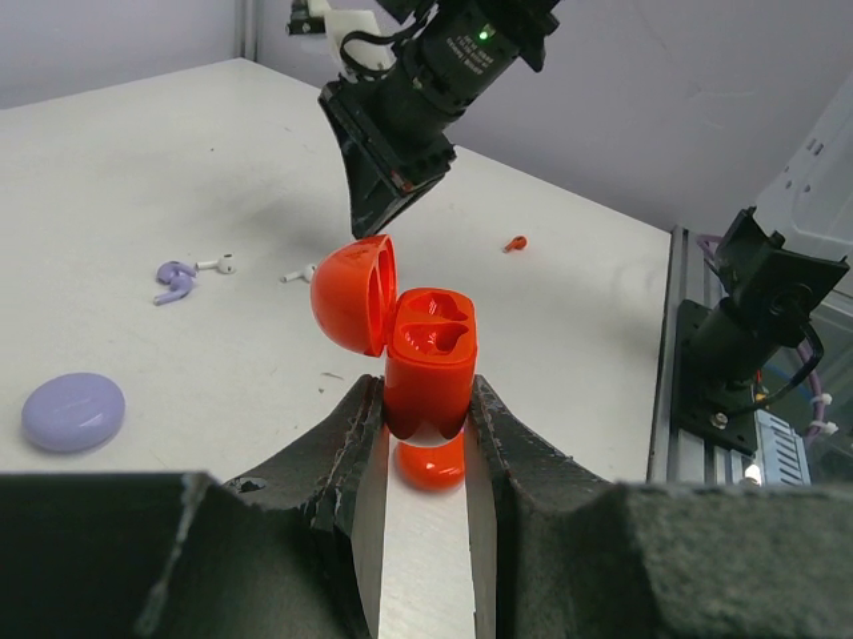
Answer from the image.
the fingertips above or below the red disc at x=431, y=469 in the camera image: above
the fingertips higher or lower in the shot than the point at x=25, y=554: higher
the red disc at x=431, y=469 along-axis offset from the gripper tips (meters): 0.054
